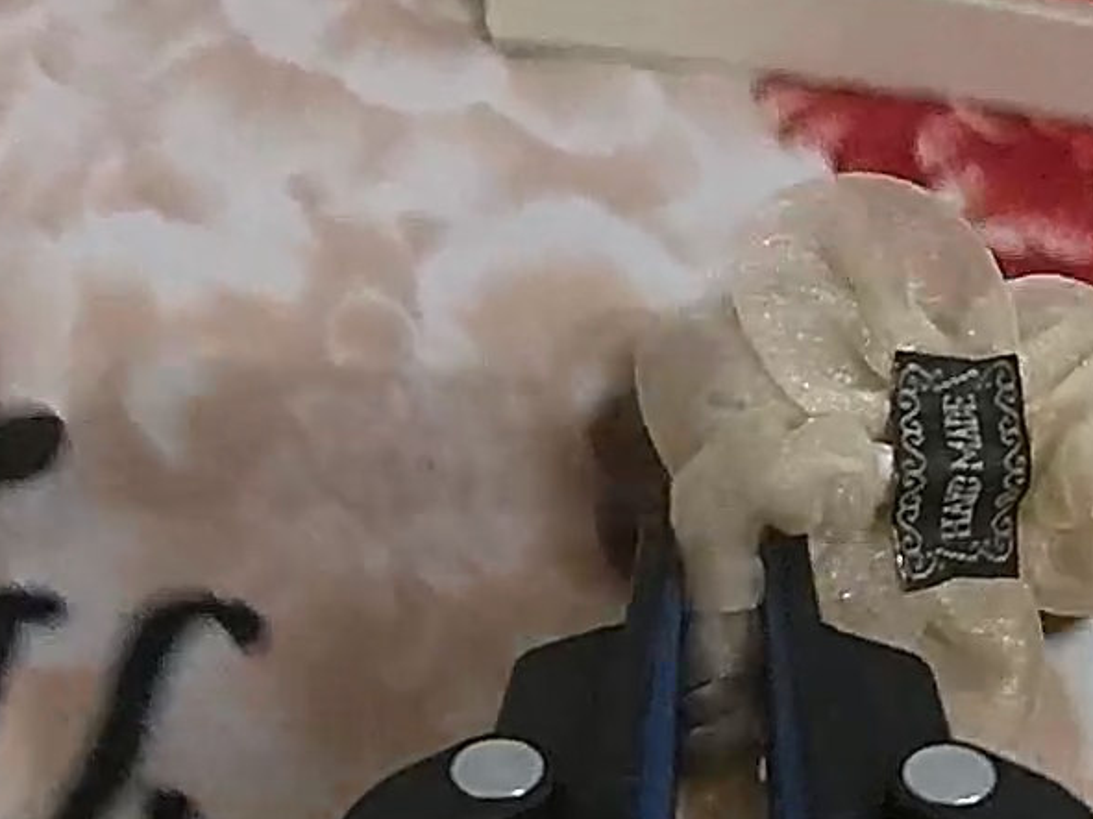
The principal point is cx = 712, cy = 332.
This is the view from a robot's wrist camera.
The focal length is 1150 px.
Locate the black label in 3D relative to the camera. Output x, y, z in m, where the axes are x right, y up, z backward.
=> (0.020, -0.017, -0.120)
